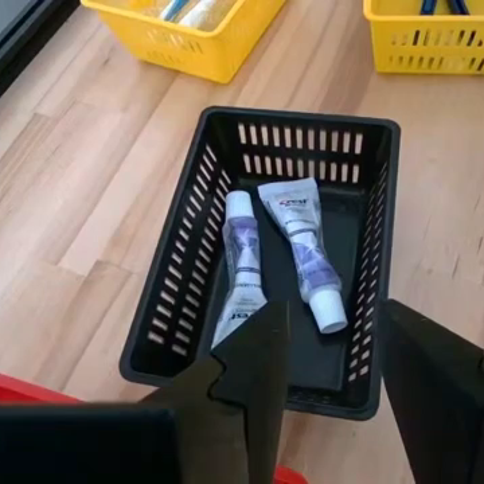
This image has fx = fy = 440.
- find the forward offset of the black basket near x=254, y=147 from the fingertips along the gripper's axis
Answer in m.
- I'd say 0.172 m.
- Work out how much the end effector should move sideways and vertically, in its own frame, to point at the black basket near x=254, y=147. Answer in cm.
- The gripper should go 3.5 cm to the left and 2.2 cm up.
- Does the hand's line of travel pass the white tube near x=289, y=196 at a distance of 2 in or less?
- Yep.
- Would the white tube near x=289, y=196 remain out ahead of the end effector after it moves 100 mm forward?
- Yep.
